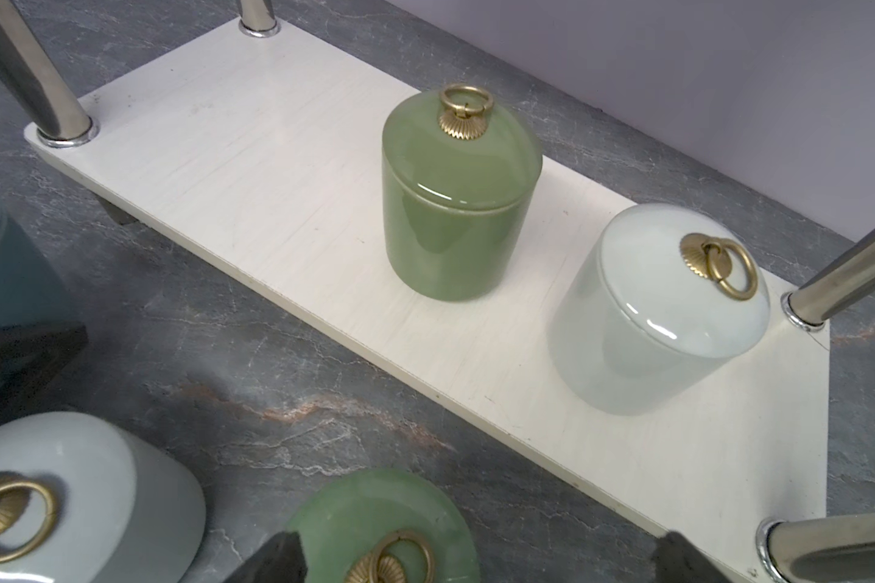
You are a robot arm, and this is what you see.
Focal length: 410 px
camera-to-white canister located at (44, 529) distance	138 mm
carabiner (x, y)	Can't see any carabiner
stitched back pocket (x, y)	Not in view
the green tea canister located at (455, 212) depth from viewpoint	177 mm
